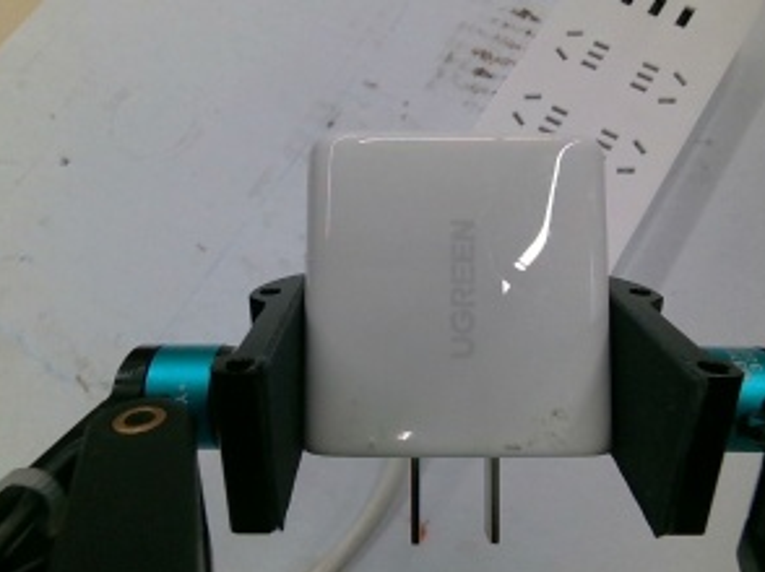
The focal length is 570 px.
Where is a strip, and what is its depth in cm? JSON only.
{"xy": [617, 79], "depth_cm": 26.1}
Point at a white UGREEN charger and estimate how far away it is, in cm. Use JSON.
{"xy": [454, 313], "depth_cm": 7.6}
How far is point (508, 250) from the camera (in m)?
0.08
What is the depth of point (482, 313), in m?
0.08
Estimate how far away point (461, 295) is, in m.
0.08
